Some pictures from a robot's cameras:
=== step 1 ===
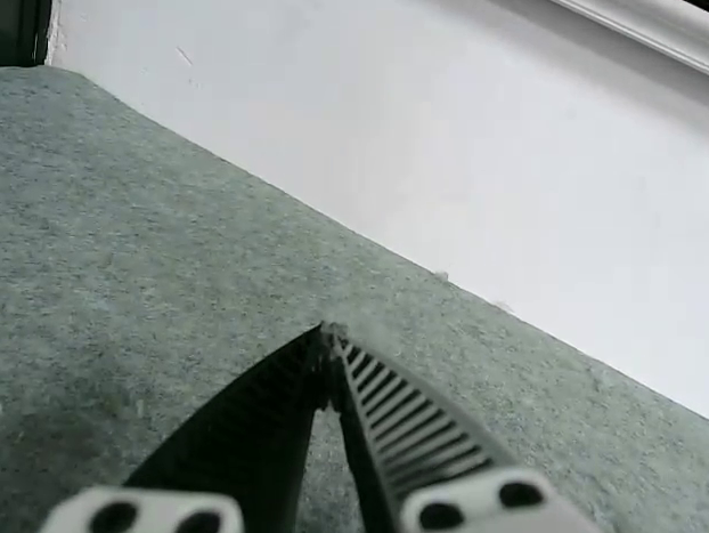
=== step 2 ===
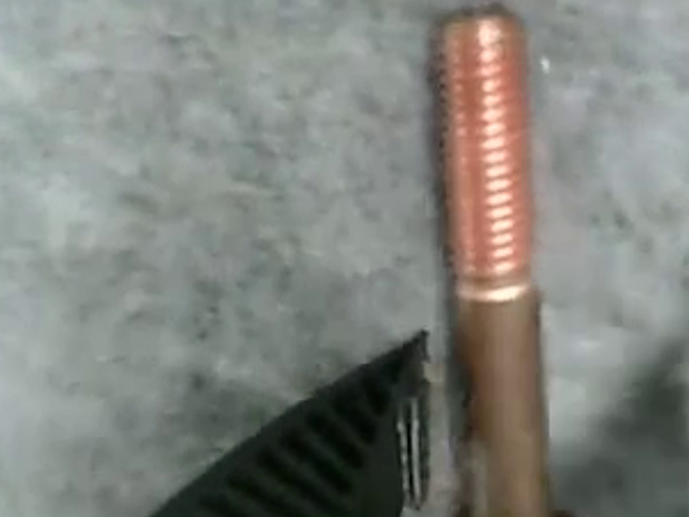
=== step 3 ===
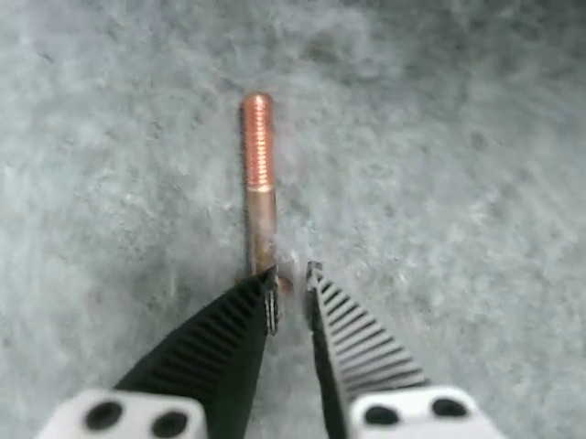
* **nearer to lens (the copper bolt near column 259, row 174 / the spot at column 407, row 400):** the spot at column 407, row 400
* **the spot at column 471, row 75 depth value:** 125 mm
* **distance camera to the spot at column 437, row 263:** 147 mm
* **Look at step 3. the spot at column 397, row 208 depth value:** 142 mm
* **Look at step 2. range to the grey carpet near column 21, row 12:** 117 mm
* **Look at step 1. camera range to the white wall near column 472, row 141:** 432 mm
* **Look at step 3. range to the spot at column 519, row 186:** 134 mm
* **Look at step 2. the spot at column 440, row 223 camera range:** 116 mm
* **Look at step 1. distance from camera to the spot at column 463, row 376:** 365 mm
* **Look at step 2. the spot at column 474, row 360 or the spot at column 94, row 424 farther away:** the spot at column 94, row 424
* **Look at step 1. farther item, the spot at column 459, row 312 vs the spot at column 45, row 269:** the spot at column 459, row 312
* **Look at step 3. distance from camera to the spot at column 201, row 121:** 141 mm
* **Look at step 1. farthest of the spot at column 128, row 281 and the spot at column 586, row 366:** the spot at column 586, row 366
